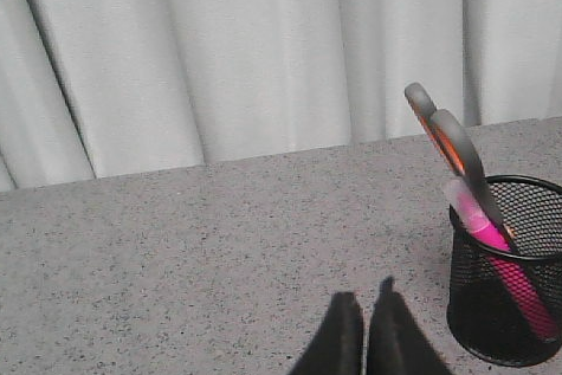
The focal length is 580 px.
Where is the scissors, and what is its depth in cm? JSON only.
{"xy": [450, 137], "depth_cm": 32.5}
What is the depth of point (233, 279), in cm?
45.7
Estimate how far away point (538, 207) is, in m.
0.399
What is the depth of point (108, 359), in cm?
39.4
